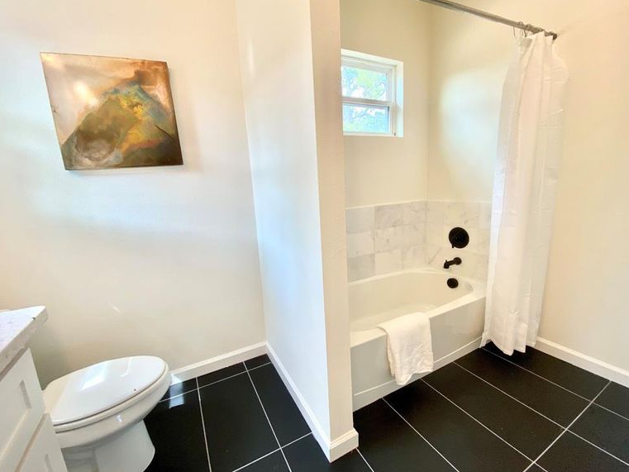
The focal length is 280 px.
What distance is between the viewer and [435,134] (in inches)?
90.2

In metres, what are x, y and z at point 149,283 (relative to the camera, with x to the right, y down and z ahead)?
(-0.97, 0.27, 1.61)

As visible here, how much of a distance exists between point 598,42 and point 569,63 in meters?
0.13

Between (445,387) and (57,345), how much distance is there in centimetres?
217

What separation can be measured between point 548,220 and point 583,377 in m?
0.94

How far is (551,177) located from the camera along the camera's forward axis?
63.2 inches

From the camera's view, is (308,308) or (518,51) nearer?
(308,308)

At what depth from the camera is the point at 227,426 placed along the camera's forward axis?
1454 millimetres

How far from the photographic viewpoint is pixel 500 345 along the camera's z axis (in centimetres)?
179

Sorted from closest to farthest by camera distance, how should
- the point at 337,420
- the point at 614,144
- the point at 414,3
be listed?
the point at 337,420 < the point at 614,144 < the point at 414,3

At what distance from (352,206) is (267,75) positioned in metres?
1.09

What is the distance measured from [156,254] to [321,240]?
110 cm

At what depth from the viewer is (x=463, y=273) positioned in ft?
7.37

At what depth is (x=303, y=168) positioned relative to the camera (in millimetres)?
1076

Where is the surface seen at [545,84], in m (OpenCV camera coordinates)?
(1.25, -0.82, 1.51)

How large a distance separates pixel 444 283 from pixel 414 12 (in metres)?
2.11

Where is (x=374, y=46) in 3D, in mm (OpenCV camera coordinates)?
(426, -1362, 1976)

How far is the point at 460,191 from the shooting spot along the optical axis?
85.8 inches

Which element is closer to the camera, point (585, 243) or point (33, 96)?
point (33, 96)

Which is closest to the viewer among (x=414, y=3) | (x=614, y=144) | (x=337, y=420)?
(x=337, y=420)

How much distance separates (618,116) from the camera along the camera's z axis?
4.66 feet

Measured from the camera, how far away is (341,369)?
1.18 metres
